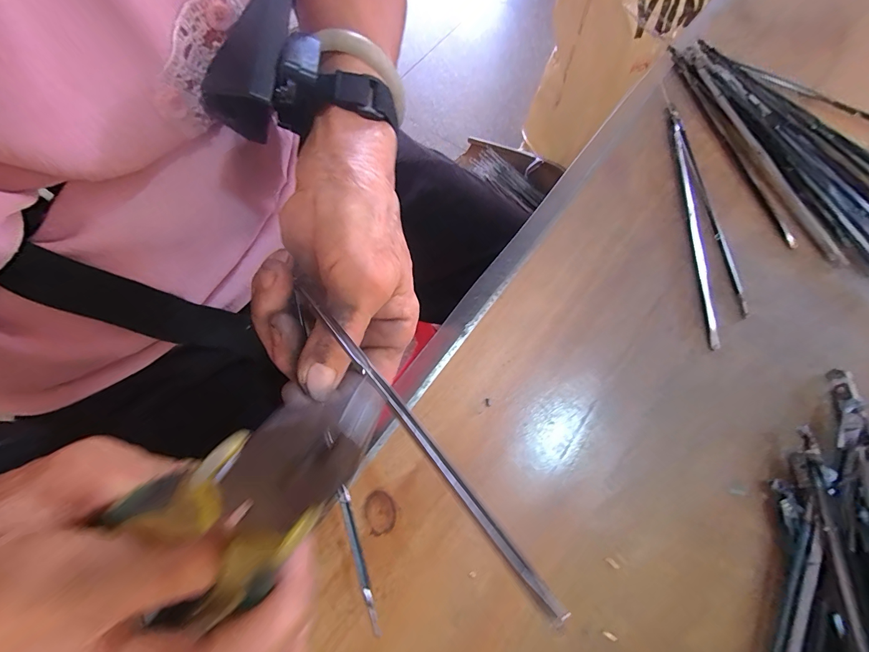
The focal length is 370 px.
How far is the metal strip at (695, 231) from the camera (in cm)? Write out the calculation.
Endpoints: (674, 113), (715, 350)
Real span: about 16.1 cm
Span in the image = sqrt((715 - 674)^2 + (350 - 113)^2) = 241 px
Distance = focal length * real span / span in the image = 370 * 16.1 / 241 = 24.7 cm
